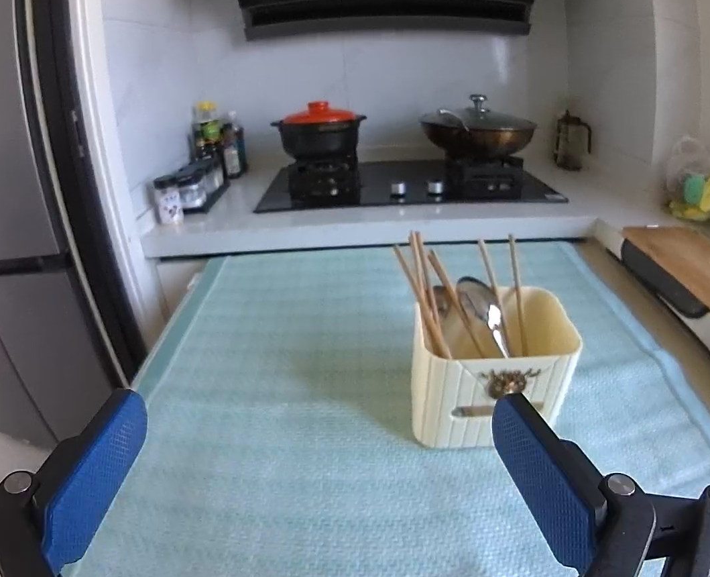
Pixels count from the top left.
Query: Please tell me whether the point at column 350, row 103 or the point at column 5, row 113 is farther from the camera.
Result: The point at column 350, row 103.
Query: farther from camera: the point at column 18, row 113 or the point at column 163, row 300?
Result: The point at column 163, row 300.
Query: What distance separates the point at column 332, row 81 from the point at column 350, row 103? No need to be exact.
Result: ~9 cm.
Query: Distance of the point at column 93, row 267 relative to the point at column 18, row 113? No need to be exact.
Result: ~40 cm.
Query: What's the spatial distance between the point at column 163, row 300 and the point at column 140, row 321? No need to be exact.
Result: ~8 cm.
